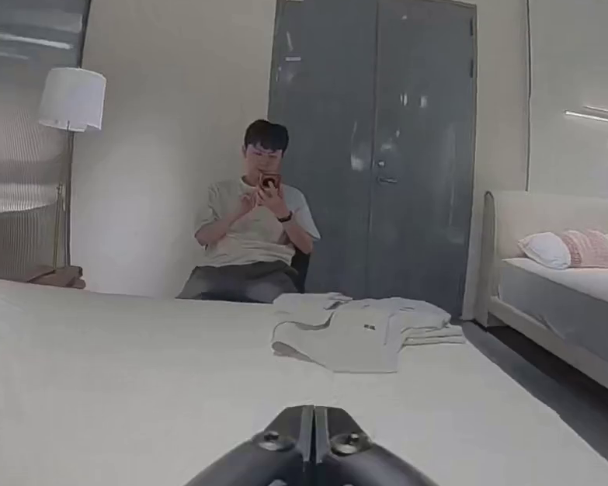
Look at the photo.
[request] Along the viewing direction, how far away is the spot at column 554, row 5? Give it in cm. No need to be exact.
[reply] Maybe 277cm.
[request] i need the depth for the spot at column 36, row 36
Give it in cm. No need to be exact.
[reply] Roughly 213cm from the viewpoint.
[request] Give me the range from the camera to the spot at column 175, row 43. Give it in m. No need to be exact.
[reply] Depth: 2.76m.
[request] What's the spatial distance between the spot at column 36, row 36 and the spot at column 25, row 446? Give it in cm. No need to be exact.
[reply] Around 253cm.
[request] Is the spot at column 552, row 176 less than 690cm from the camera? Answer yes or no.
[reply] yes
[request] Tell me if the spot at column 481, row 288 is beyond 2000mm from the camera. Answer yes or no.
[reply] yes
